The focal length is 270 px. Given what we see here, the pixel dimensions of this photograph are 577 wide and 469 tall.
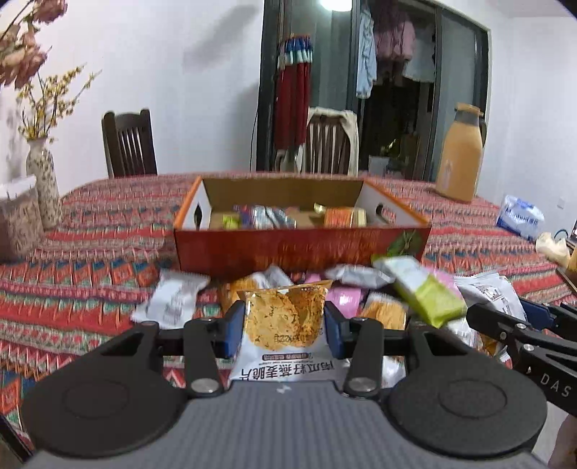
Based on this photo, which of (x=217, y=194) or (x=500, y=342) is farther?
(x=217, y=194)

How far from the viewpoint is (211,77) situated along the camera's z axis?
166.1 cm

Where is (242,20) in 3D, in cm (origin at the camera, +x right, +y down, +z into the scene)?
(-31.9, -164.0, 149.5)

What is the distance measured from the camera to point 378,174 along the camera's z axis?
373.2 centimetres

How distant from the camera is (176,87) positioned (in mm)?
1535

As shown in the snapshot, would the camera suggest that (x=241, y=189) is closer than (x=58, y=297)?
No

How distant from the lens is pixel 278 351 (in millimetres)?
122

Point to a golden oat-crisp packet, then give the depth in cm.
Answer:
(285, 317), 13.7 cm

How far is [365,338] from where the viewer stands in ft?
0.285

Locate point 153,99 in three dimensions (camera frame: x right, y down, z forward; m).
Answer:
(-0.708, -0.765, 1.186)

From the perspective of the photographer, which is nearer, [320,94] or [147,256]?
[147,256]

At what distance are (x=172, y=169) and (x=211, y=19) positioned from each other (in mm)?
1199

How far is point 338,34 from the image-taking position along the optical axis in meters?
1.734

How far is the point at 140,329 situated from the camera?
8.5 cm

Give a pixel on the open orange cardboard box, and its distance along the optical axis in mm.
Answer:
(299, 245), 303 mm

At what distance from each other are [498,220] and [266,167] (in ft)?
5.283

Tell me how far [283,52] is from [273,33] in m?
0.417

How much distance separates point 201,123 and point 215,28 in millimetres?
775

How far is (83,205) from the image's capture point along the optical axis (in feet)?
1.699
